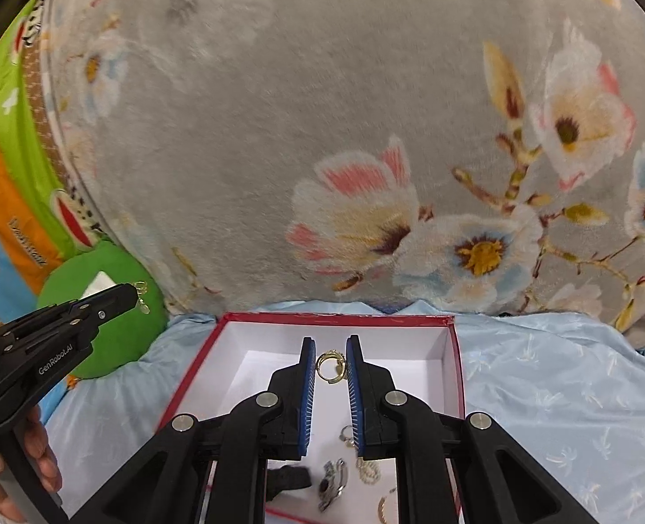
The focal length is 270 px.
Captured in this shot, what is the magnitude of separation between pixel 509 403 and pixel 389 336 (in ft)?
0.643

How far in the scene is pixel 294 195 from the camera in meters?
0.331

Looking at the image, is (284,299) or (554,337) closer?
(554,337)

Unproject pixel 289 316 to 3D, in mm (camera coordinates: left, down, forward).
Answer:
(45, 74, 370)

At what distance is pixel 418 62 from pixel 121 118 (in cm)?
41.0

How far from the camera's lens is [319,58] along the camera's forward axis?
21.6 centimetres

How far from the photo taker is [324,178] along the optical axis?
0.307 metres

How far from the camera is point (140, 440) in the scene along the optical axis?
0.992 ft

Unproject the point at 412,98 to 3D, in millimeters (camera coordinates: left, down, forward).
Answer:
(-85, -161, 224)

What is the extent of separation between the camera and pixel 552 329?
31.1 centimetres

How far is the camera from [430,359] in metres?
0.352

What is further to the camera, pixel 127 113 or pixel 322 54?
pixel 127 113

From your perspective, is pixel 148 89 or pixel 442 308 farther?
pixel 442 308

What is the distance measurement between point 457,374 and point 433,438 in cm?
24.0

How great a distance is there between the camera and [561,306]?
32.6 centimetres

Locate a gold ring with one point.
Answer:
(331, 367)

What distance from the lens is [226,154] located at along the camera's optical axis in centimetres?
31.2

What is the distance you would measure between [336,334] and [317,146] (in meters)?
0.240
